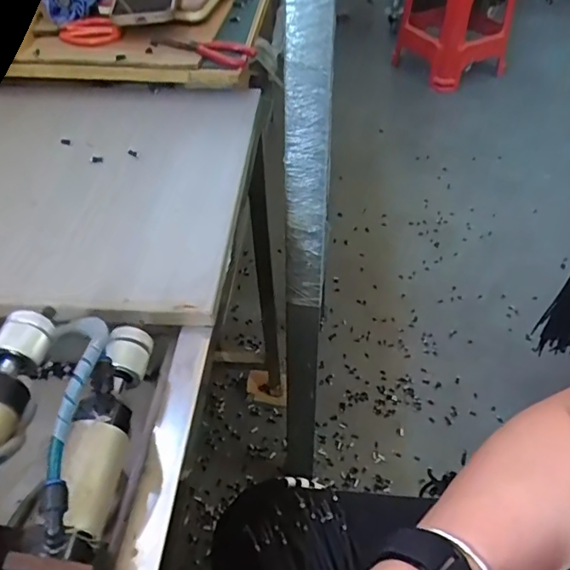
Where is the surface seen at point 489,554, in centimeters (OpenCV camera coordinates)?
(10.6, 13.9, 27.2)

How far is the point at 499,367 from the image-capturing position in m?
1.215

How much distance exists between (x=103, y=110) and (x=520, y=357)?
104.9 cm

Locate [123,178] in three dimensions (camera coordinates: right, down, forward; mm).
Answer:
(-164, -108, 534)

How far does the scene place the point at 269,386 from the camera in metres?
1.147

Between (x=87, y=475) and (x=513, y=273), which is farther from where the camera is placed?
(x=513, y=273)

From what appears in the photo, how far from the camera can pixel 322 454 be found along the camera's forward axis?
1.048 meters

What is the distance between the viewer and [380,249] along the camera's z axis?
1490mm

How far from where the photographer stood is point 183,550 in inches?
36.26

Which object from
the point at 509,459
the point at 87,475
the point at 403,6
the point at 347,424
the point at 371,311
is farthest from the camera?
the point at 403,6

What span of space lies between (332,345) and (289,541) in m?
0.795

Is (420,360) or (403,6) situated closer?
(420,360)

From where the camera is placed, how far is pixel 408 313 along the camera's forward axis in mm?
1353

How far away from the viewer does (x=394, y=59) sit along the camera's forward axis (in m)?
2.185

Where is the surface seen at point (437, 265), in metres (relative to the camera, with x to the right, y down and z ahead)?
(0.420, -0.053, 1.447)

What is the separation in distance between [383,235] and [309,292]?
0.840 metres

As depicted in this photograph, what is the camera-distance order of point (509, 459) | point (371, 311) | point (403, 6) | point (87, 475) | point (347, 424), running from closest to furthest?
point (87, 475)
point (509, 459)
point (347, 424)
point (371, 311)
point (403, 6)

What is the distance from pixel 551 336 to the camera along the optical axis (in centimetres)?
106.8

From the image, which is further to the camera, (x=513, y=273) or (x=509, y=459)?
(x=513, y=273)

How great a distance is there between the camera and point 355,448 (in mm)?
1057

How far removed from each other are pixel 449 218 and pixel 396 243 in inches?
7.32

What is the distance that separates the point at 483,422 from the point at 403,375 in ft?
0.627

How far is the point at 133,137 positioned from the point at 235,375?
0.710m
